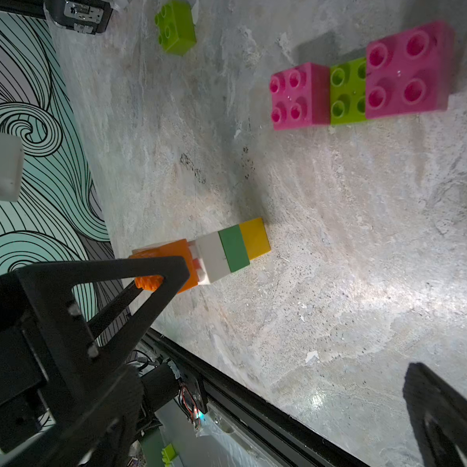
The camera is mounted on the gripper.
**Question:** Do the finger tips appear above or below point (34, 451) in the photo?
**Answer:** above

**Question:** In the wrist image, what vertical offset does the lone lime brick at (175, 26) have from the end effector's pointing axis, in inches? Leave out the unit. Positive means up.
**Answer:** +5

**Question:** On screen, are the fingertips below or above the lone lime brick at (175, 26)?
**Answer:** below

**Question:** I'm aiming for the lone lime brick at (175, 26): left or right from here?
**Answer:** left

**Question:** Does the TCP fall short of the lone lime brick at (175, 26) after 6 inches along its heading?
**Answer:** yes

